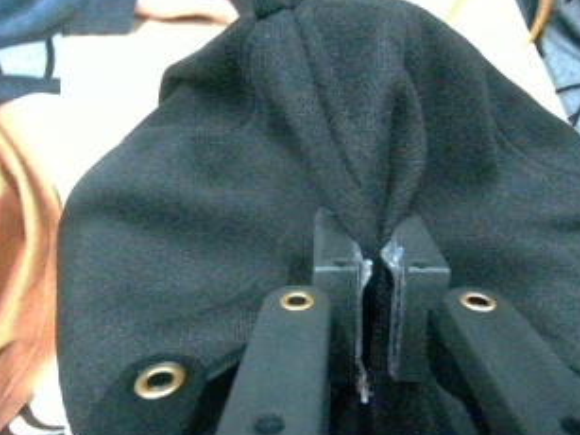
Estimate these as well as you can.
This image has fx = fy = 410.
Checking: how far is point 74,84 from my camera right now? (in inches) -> 18.0 in from the camera.
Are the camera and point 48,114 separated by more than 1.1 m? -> no
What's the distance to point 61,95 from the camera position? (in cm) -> The depth is 46.1 cm.
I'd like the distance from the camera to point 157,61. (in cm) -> Roughly 46.2 cm.
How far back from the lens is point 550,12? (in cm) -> Looks like 152.3 cm.
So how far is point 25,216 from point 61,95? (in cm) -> My estimate is 13.4 cm.
